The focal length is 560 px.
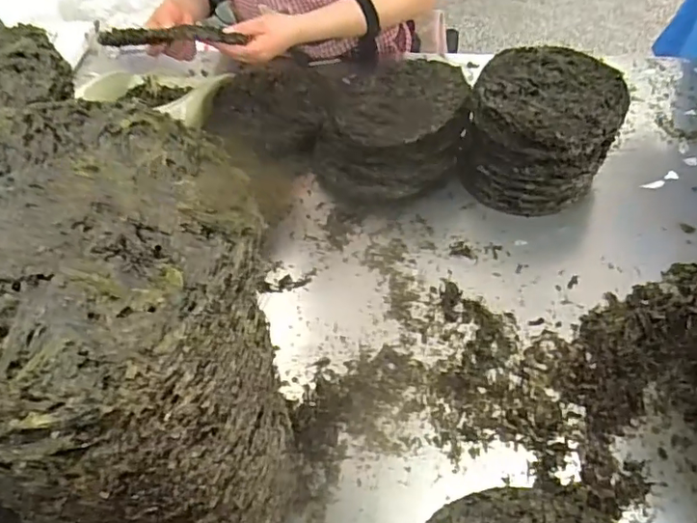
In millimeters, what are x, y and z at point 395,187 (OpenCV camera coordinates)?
(69, -107, 804)

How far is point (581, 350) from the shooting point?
66.2 cm

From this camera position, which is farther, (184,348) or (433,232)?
(433,232)

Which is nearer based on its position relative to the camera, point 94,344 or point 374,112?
point 94,344

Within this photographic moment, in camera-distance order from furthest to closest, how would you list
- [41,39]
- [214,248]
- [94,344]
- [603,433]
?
[603,433], [41,39], [214,248], [94,344]

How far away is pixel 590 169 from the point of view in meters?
0.762

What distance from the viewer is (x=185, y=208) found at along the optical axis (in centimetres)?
32.4

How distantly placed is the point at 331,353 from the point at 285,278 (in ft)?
0.457

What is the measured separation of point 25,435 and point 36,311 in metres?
0.059

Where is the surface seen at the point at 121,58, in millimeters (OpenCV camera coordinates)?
(-482, -434, 1227)

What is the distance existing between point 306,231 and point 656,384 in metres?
0.510

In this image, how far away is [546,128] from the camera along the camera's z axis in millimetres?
692

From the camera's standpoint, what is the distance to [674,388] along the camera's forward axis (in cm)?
62.5

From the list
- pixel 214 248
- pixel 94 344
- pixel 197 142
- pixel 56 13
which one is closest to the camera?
pixel 94 344

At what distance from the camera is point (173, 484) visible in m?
0.360

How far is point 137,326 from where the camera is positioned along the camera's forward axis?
0.281m

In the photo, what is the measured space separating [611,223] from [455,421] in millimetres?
382

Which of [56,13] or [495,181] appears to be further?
[56,13]

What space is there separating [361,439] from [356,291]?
202 mm

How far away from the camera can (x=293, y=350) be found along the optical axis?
719 millimetres

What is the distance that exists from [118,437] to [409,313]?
481 mm

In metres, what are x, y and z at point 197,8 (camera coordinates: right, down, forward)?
(-0.270, -0.455, 1.020)

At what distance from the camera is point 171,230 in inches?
12.43
